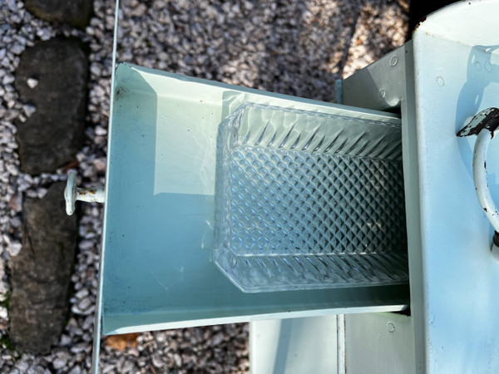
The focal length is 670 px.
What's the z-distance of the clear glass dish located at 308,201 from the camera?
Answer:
About 49.7 cm
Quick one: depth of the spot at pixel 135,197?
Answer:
About 45.8 cm
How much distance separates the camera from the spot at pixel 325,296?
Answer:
About 49.6 cm
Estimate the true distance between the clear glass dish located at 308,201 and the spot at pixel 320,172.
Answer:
About 2.5 cm
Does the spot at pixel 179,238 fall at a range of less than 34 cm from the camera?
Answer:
No
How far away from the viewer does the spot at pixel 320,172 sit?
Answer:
About 50.4 cm
